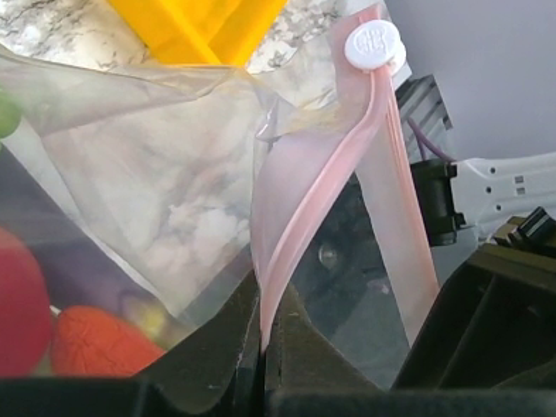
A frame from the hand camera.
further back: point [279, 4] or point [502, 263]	Point [279, 4].
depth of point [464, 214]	53.1 cm.
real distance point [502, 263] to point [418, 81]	71.5 cm.
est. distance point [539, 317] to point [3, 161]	23.4 cm.
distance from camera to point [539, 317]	15.3 cm.
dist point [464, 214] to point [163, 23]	32.3 cm.
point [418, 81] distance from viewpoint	83.4 cm.
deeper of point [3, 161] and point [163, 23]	Point [163, 23].
